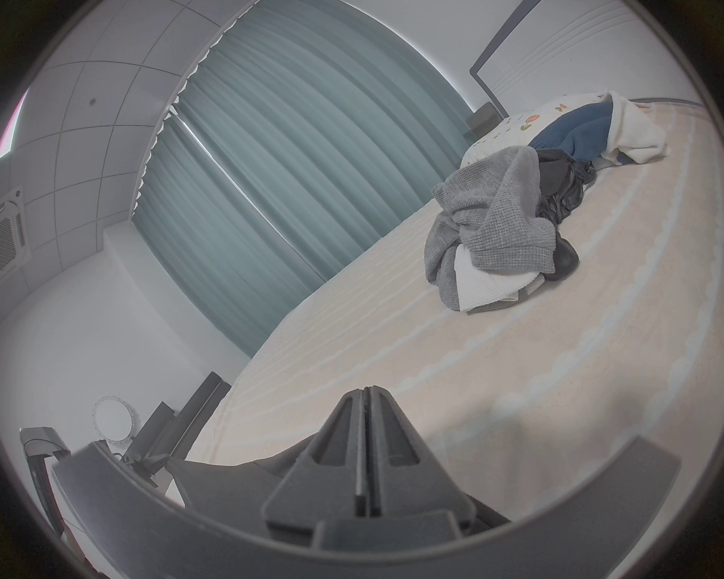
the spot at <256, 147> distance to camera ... 116.7 cm
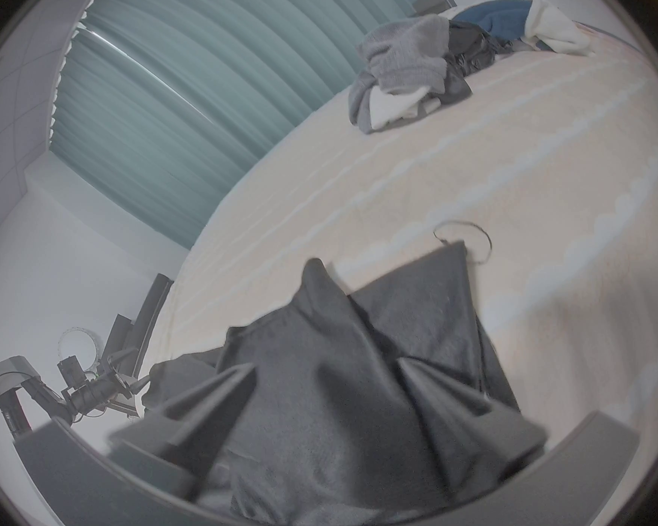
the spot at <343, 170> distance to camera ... 26.0 cm
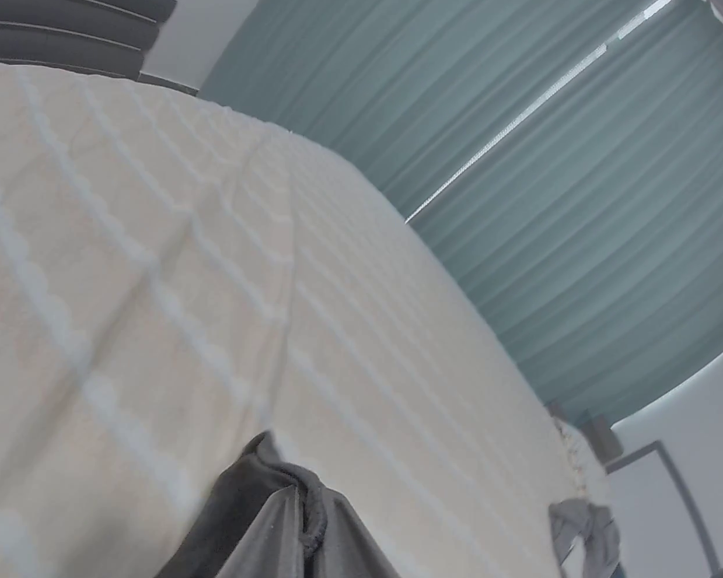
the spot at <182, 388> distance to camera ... 15.1 cm
